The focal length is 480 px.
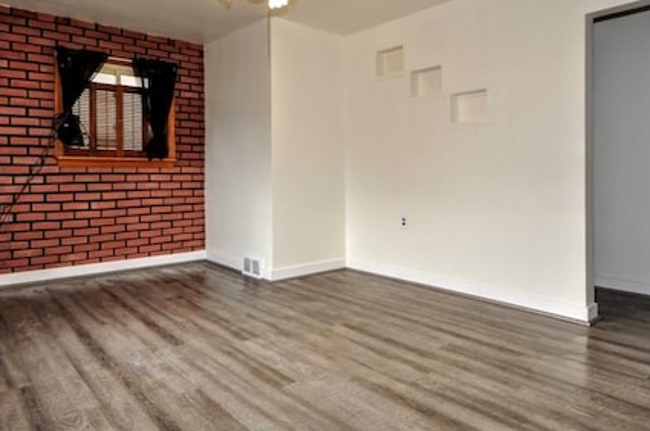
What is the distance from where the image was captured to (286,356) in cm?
303

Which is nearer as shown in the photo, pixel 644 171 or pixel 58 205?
pixel 644 171

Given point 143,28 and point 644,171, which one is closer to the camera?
point 644,171

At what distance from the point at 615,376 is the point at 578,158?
1554 millimetres

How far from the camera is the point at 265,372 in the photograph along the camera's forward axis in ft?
9.24

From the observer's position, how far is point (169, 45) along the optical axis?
5651 mm

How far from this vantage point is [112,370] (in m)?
2.91

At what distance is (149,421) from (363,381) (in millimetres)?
1061

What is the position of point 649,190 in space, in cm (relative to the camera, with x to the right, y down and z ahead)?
(297, -23, 414)

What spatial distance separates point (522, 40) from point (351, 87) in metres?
2.16

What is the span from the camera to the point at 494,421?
219 cm

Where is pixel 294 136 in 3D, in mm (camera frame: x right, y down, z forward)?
(-316, -849, 5058)

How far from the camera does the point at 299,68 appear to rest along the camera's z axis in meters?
5.04

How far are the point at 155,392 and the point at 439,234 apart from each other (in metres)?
2.81

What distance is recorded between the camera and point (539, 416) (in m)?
2.21

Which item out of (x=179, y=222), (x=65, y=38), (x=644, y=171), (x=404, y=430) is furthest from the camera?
(x=179, y=222)

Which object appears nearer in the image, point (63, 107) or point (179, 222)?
point (63, 107)

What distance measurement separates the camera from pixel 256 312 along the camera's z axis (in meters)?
3.96

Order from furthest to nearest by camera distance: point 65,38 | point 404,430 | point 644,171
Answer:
point 65,38 → point 644,171 → point 404,430

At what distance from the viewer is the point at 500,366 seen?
2.77 metres

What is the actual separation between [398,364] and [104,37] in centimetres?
462

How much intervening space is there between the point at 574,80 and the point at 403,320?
7.26 feet

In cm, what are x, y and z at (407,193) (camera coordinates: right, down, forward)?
(85, -23, 479)
